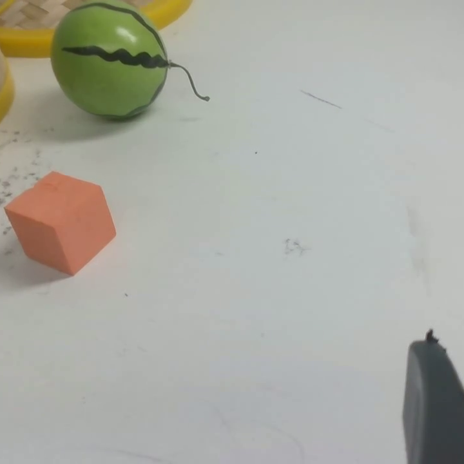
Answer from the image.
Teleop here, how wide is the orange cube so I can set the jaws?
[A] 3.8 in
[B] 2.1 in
B

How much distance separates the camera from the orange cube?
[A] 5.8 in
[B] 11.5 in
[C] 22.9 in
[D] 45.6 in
B

